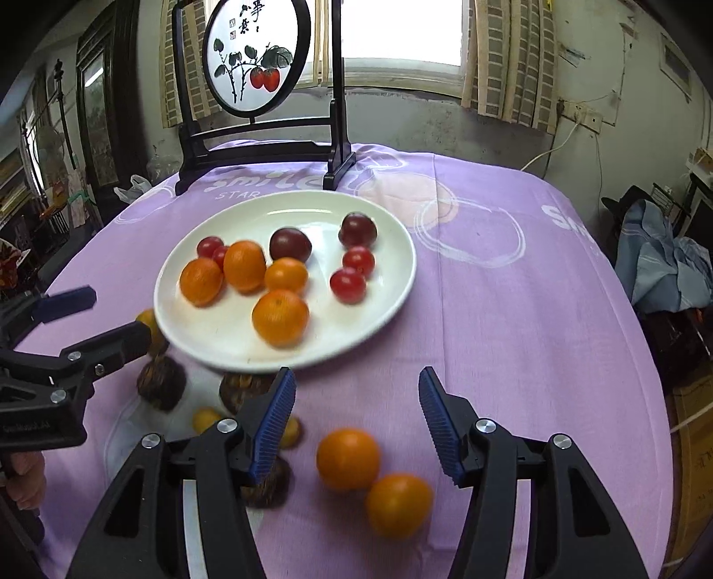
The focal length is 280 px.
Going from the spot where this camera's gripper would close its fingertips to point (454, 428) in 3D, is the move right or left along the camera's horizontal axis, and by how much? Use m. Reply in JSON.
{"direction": "right", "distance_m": 0.030}

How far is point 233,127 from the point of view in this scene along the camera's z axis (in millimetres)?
409

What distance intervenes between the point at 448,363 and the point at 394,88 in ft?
3.32

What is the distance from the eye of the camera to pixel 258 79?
0.33 m

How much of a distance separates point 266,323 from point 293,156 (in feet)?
1.26

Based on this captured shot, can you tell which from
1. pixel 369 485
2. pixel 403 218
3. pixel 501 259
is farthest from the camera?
pixel 403 218

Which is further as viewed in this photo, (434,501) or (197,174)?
(197,174)

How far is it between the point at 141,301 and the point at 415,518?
33.4 centimetres

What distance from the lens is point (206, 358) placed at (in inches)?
6.41

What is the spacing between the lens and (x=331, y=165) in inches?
15.61

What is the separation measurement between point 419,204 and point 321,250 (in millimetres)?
162

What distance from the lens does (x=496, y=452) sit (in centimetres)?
6.2

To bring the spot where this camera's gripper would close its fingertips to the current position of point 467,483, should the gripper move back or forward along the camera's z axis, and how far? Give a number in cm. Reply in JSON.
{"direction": "back", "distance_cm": 6.7}

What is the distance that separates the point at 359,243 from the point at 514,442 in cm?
23.2

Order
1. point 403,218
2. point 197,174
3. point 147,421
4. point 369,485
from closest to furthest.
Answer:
point 369,485, point 147,421, point 403,218, point 197,174

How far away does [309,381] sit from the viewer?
19.4 cm

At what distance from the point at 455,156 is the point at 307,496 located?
1120mm

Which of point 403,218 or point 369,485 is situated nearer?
point 369,485

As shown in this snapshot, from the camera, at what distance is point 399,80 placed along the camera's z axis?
744 mm

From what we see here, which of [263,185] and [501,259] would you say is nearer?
[501,259]

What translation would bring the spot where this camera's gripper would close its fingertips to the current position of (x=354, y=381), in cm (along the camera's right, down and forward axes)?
(-0.4, 2.0, 6.5)

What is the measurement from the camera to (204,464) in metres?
0.06

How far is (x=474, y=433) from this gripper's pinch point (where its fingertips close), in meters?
0.07

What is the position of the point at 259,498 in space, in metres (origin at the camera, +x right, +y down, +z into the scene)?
(-0.056, 0.111, 0.120)

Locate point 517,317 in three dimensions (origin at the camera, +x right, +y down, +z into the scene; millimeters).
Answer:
(148, 13, 224)

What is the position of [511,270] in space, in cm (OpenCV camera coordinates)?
(16.7, -3.6, 26.5)

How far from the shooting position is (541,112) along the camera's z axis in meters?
0.56
